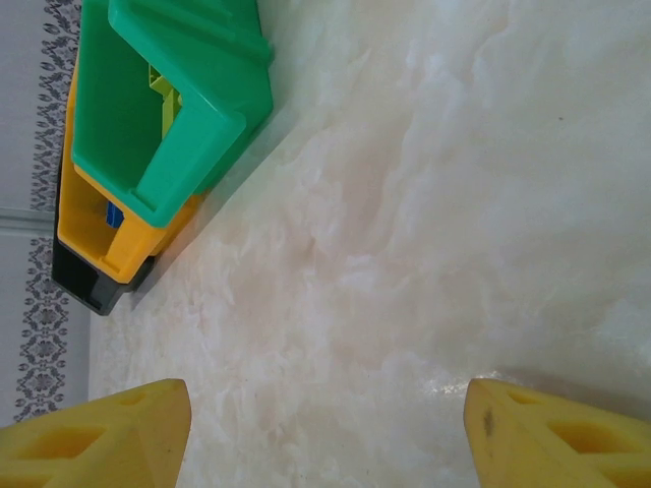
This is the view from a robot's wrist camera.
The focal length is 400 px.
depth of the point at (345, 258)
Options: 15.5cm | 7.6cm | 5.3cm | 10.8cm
15.5cm
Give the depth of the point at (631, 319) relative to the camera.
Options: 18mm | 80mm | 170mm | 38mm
80mm
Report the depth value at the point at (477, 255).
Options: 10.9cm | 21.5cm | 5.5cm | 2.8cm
10.9cm
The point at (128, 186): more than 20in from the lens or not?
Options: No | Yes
No
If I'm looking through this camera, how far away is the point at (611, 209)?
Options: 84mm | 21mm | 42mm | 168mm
84mm
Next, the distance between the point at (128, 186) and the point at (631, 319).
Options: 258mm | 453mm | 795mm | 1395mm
258mm
